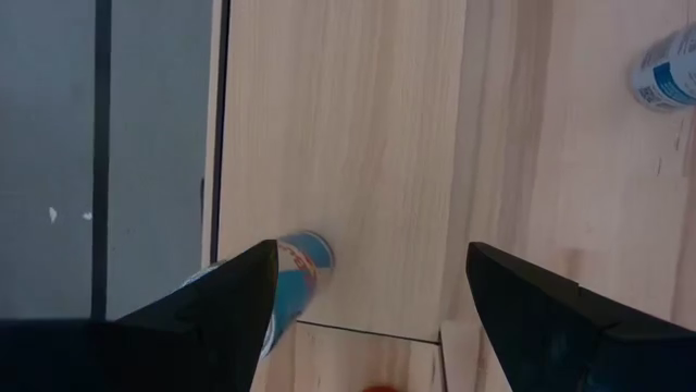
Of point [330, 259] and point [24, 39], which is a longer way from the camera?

point [24, 39]

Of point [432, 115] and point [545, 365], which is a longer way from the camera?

point [432, 115]

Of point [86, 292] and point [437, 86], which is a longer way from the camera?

point [86, 292]

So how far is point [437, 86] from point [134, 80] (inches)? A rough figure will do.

approximately 56 in

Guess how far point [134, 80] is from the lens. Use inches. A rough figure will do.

approximately 52 in

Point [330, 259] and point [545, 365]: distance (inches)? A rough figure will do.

approximately 8 in

